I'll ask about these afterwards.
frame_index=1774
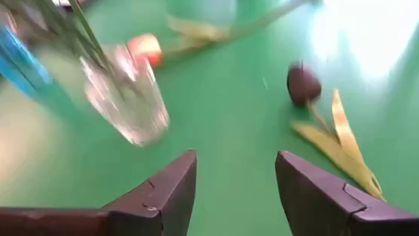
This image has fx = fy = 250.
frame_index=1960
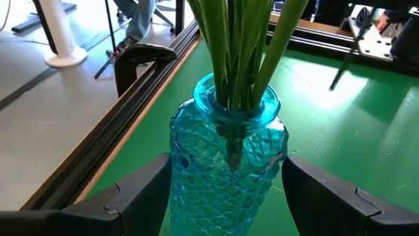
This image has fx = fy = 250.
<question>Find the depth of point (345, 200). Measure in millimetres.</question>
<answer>65 mm</answer>
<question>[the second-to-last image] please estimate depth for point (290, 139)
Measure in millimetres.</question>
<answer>265 mm</answer>
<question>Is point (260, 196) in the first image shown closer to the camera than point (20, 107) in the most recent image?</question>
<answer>Yep</answer>
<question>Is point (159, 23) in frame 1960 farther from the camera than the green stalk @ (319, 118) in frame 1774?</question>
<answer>Yep</answer>
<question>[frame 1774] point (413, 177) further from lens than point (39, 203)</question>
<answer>Nope</answer>
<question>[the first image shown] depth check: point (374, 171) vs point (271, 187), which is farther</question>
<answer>Point (374, 171)</answer>
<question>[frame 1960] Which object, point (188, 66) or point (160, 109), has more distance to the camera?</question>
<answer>Point (188, 66)</answer>
